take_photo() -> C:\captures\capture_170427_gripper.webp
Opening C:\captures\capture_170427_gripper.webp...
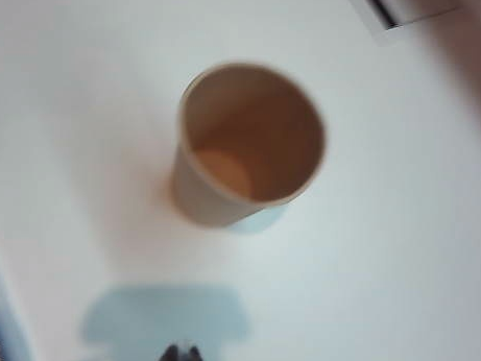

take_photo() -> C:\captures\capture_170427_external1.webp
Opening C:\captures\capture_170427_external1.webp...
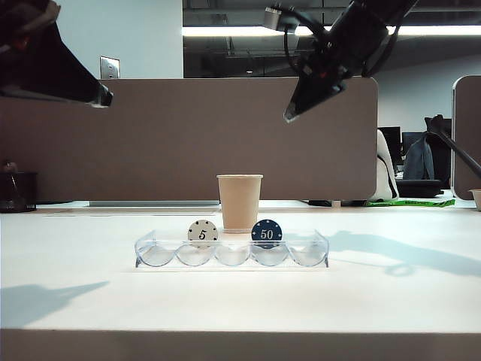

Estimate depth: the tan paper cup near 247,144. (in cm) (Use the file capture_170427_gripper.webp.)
29.8 centimeters.
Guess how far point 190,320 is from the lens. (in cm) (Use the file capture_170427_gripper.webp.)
27.3 centimeters.
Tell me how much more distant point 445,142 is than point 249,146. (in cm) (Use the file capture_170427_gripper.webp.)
7.9 centimeters.
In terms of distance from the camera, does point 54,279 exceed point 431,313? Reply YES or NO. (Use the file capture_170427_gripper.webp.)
NO.
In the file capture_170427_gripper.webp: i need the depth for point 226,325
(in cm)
27.8 centimeters.
